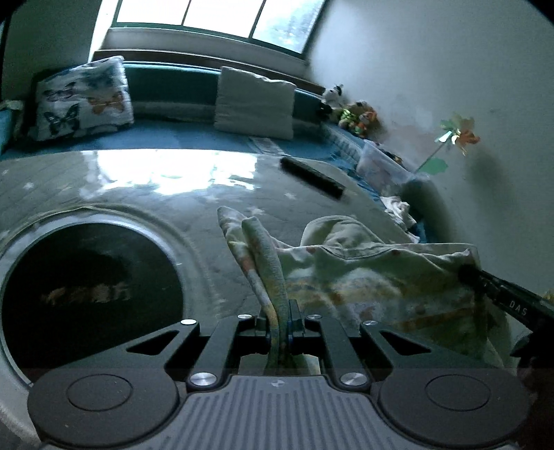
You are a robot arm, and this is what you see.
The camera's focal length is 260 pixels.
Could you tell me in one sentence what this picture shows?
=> A gripper reaches toward a pale patterned cloth held up over a grey table, with a blue cushioned seat, pillows and a window in the background.
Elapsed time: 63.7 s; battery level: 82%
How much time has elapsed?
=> The elapsed time is 63.7 seconds.
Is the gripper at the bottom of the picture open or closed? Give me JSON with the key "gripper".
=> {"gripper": "open"}
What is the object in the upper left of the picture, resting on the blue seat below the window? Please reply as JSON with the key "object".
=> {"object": "patterned pillow"}
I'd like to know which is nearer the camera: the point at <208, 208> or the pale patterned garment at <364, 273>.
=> The pale patterned garment
